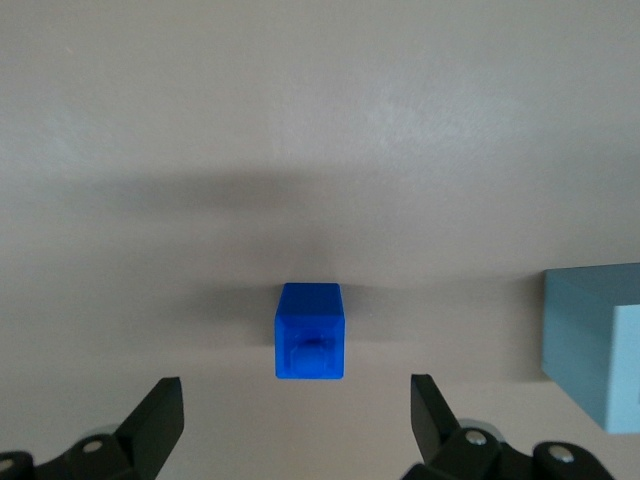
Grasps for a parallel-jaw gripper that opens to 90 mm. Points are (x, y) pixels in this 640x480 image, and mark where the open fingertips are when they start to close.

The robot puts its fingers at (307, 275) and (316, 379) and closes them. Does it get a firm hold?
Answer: Yes

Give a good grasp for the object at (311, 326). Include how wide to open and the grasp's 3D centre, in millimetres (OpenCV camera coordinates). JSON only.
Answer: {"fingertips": [[264, 329], [357, 329]], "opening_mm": 66, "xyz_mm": [-10, 62, 271]}

